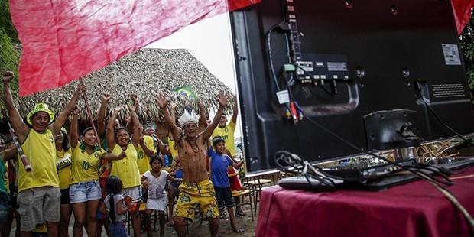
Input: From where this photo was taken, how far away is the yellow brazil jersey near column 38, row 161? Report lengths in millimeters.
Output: 4811mm
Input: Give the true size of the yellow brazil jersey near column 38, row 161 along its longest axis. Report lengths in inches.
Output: 23.1in
